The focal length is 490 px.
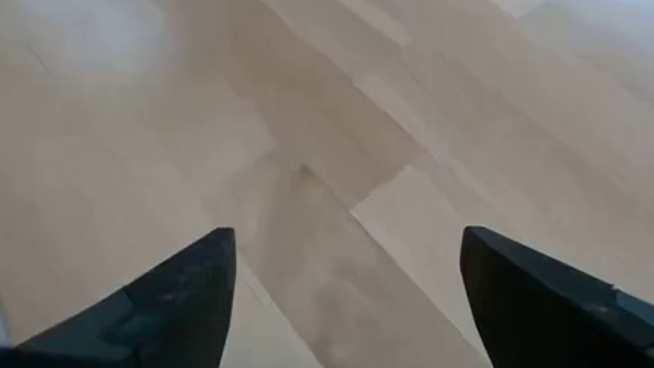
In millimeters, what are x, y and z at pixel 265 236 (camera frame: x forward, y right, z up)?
(211, -27, -23)

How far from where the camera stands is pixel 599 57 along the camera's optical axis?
253mm

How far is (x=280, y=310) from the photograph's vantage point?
0.194 meters

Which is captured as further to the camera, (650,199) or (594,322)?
(650,199)

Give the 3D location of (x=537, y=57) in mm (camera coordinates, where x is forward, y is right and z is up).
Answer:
(255, 108, 65)

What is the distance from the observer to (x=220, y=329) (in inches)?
3.65

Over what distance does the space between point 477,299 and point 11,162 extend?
9.30 inches

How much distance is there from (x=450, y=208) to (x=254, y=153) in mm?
93

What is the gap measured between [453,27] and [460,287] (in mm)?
146

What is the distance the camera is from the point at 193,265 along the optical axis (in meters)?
0.086

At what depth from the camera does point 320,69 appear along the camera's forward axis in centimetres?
25.7

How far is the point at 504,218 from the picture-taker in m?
0.211

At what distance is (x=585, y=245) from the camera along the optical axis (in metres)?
0.203

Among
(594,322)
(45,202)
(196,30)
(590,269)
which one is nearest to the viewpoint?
(594,322)

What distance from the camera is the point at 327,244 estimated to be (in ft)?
0.682

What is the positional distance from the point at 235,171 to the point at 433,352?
0.116 metres

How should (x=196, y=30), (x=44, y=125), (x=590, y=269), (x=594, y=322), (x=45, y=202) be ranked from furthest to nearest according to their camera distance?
(x=196, y=30)
(x=44, y=125)
(x=45, y=202)
(x=590, y=269)
(x=594, y=322)

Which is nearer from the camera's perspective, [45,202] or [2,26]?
[45,202]

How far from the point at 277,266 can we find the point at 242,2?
0.169m

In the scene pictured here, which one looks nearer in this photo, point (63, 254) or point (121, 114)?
point (63, 254)

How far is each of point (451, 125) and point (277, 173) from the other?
86 millimetres

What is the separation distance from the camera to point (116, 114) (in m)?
0.249

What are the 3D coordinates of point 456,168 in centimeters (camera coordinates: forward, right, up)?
(22.4, 5.8, 0.7)
